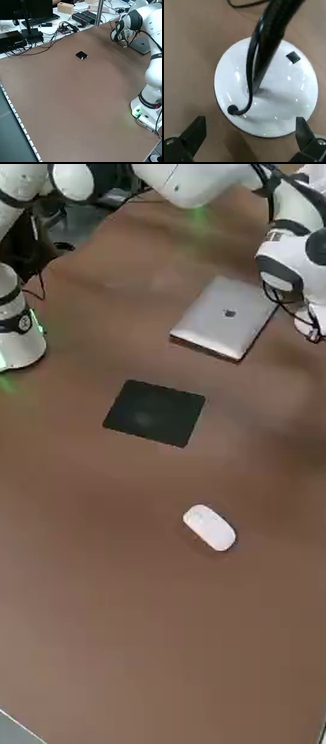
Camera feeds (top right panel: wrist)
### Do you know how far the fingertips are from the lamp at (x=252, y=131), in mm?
29 mm

